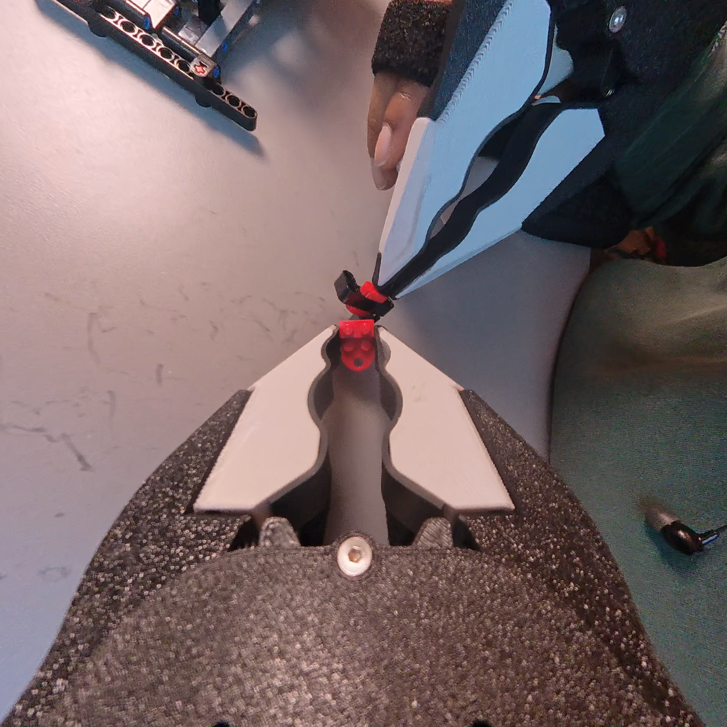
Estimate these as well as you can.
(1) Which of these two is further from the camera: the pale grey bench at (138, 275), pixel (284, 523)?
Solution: pale grey bench at (138, 275)
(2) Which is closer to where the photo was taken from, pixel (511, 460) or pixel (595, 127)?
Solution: pixel (511, 460)
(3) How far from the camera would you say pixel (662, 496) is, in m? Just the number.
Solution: 0.155
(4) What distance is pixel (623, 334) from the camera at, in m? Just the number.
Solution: 0.210
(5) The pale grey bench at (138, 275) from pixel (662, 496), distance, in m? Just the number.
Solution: 0.270
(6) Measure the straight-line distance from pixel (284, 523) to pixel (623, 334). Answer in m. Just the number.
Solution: 0.252
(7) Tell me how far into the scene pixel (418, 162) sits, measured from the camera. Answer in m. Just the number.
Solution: 0.112
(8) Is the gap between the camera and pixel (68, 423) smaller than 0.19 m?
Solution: yep
